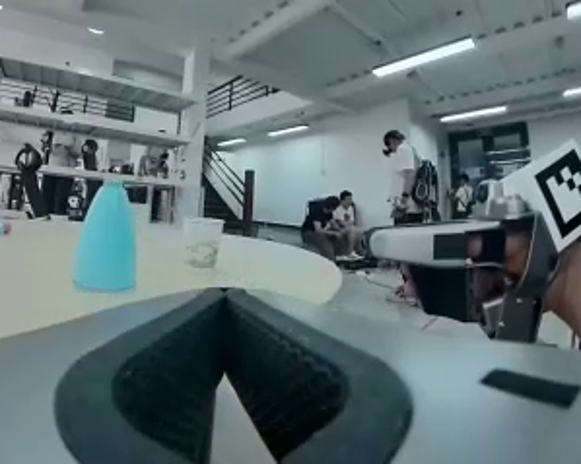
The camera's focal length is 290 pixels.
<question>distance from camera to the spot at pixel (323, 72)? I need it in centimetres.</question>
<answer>407.7 centimetres</answer>
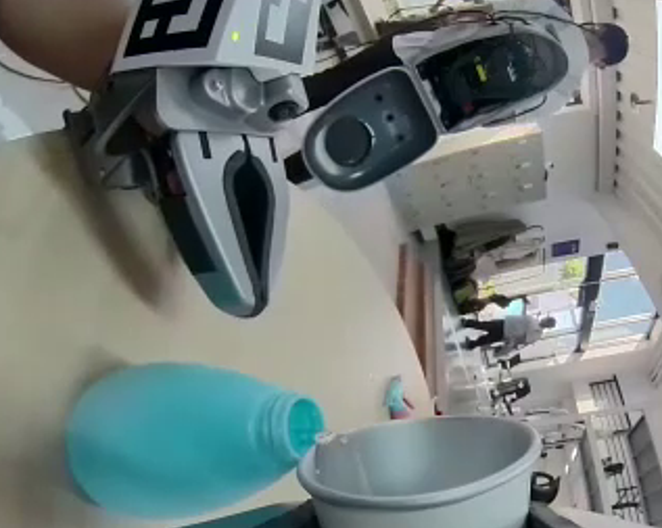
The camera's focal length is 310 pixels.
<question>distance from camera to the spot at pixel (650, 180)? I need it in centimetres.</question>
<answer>238.1 centimetres</answer>
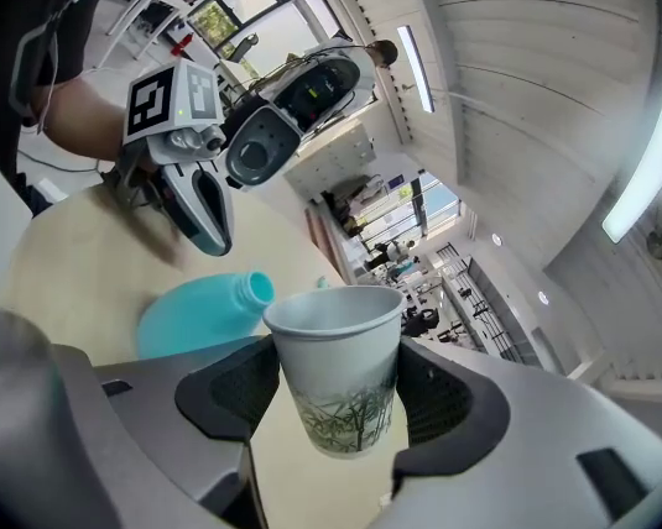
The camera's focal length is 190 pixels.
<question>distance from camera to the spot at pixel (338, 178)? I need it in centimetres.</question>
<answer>399.3 centimetres</answer>
